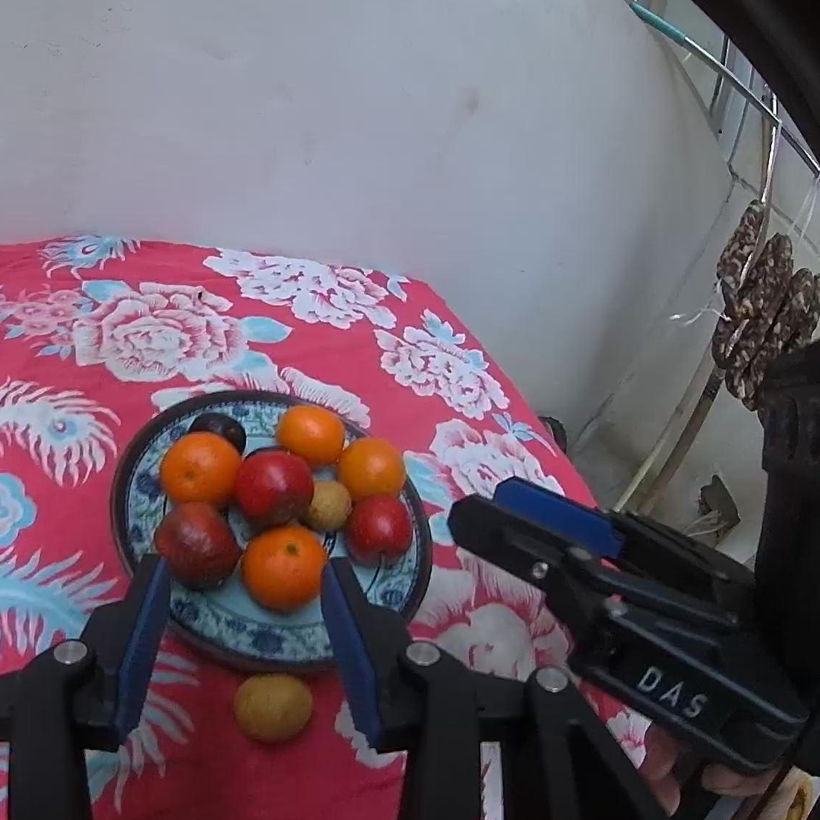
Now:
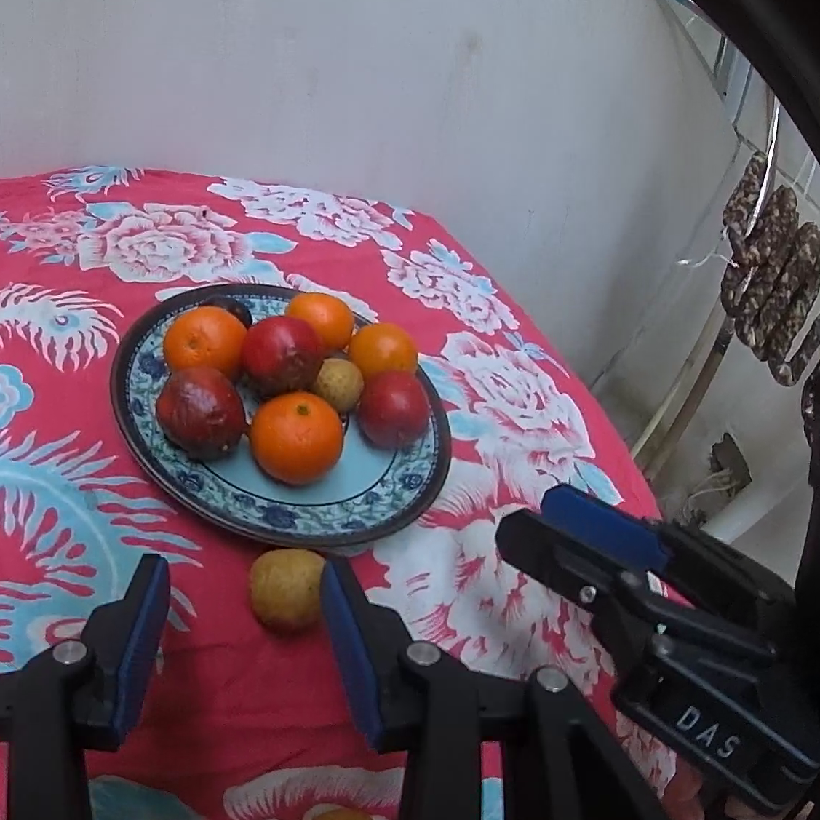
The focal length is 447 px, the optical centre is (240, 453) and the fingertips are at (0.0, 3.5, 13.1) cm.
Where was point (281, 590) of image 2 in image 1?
[268, 709]
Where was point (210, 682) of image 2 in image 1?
[205, 785]
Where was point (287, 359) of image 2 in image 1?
[278, 502]
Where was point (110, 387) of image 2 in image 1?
[110, 509]
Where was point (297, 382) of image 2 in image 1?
[287, 519]
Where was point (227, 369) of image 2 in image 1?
[221, 502]
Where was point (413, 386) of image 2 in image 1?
[398, 509]
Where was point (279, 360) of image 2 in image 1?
[270, 502]
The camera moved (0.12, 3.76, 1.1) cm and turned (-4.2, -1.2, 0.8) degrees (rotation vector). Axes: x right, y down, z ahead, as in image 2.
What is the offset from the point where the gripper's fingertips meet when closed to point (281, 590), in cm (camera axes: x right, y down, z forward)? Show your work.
In image 1: (268, 709)
Lens distortion: too large to triangulate
Depth ≈ 12.3 cm
Right of the camera = (x − centre x) × depth ÷ focal length = (281 − 240) × 12.3 ÷ 447 = 1.1 cm
Down from the camera = (y − centre y) × depth ÷ focal length = (590 − 453) × 12.3 ÷ 447 = 3.8 cm
From the fingertips = (right, down, depth) − fingertips = (1.1, 3.8, 12.3) − (0.0, 3.5, 13.1) = (1.1, 0.3, -0.8) cm
Would the fingertips close on that exact spot? yes
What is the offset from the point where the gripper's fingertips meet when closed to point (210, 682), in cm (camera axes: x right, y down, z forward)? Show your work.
In image 1: (205, 785)
Lens distortion: too large to triangulate
Depth ≈ 12.3 cm
Right of the camera ≈ -0.9 cm
Down from the camera ≈ 7.0 cm
From the fingertips = (right, down, depth) − fingertips = (-0.9, 7.0, 12.3) − (0.0, 3.5, 13.1) = (-0.9, 3.5, -0.8) cm
Would the fingertips close on that exact spot? no
